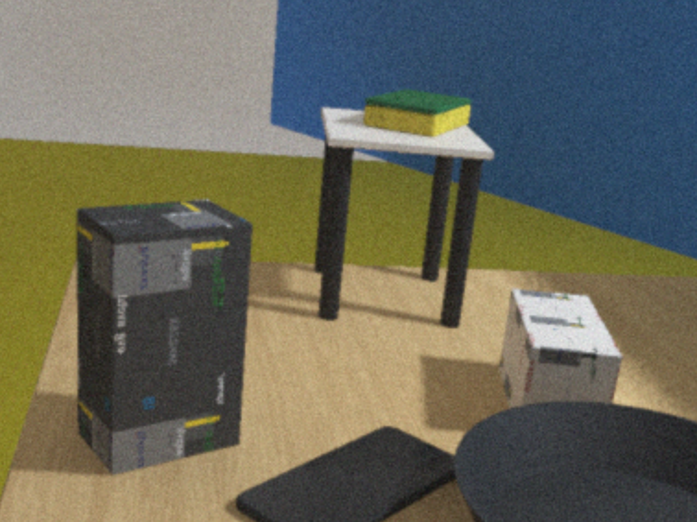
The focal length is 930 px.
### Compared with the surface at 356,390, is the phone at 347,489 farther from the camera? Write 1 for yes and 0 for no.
0

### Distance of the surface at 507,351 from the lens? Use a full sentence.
The surface at 507,351 sits 790 millimetres from the camera.

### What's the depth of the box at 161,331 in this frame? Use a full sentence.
The camera is separated from the box at 161,331 by 591 millimetres.

